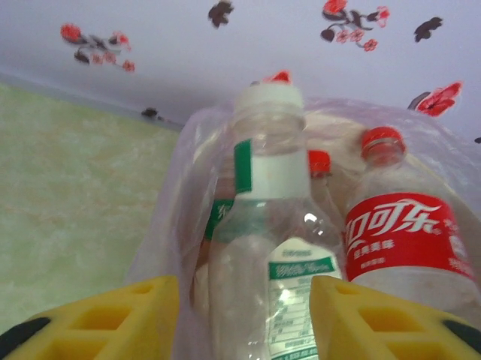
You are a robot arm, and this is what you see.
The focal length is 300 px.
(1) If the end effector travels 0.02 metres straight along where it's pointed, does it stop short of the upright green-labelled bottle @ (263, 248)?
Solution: Yes
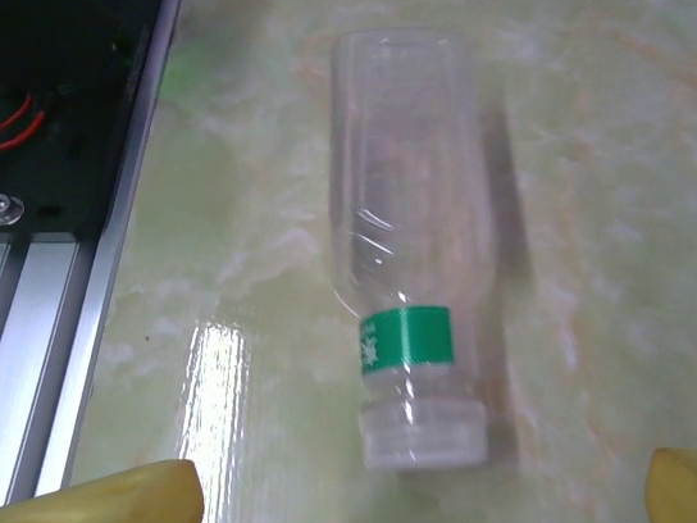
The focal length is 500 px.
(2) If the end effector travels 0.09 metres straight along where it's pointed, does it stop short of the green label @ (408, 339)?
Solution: No
